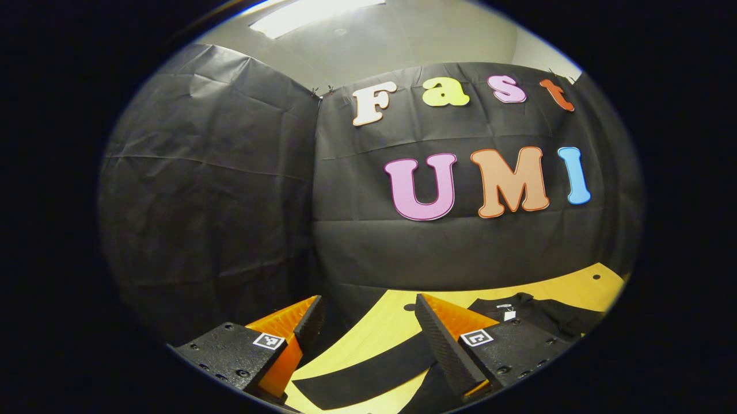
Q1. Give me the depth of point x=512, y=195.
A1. ~21.8 inches.

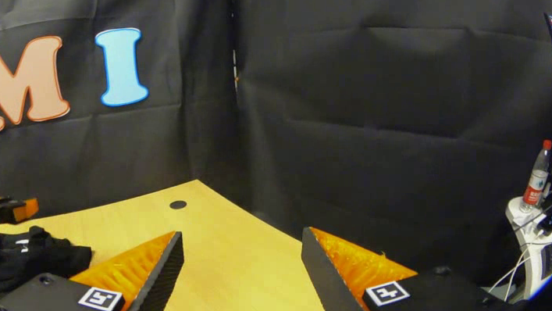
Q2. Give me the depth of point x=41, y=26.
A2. ~17.4 inches.

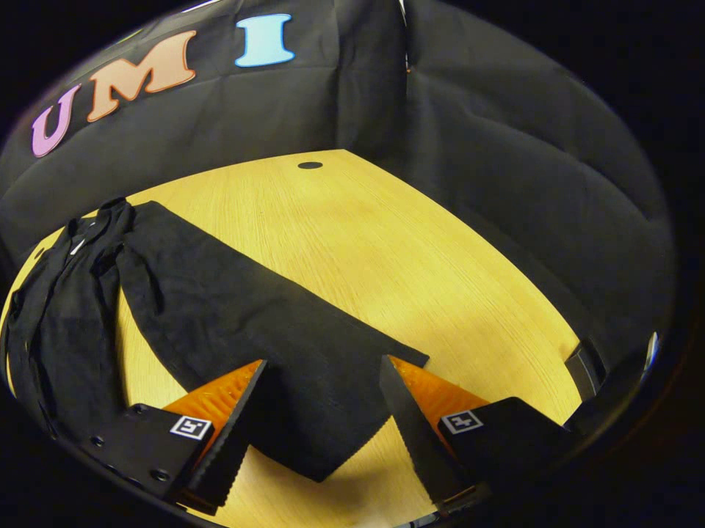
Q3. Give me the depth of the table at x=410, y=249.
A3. ~9.7 inches.

